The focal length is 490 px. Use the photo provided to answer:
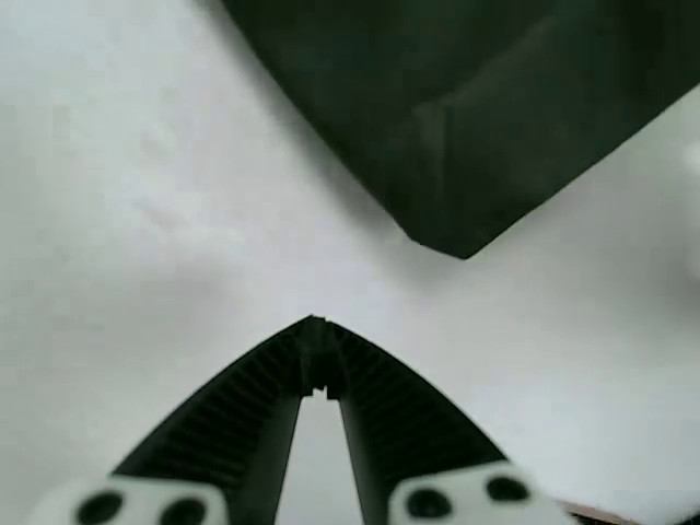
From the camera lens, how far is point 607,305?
182 mm

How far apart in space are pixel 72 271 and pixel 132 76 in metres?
0.076

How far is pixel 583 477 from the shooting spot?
21.0 centimetres

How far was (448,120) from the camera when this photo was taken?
15.7 centimetres

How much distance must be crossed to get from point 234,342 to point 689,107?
0.580 feet

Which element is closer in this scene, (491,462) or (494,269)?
(491,462)

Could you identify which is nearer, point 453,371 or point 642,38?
point 642,38

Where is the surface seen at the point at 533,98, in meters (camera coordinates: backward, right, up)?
(-0.154, 0.057, 0.051)

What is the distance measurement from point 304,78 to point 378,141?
0.031 meters

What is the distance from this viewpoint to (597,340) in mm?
187

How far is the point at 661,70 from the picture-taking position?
0.491ft

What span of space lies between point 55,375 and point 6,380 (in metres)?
0.022

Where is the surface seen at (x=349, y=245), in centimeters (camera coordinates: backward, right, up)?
(-17.6, 0.0, 0.6)

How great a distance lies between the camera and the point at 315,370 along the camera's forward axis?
0.118 metres

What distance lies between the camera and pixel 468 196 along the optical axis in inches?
6.45

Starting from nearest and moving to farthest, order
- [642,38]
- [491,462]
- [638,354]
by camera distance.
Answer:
[491,462] → [642,38] → [638,354]

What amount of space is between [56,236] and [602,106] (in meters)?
0.190

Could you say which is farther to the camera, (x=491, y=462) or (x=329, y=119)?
(x=329, y=119)

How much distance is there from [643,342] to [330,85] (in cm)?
14.8

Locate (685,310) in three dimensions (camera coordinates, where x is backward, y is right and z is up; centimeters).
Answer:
(-18.2, 12.3, -1.7)

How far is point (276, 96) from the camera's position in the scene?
6.29 inches

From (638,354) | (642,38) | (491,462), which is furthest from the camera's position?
(638,354)

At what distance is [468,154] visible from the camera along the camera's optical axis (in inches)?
6.27
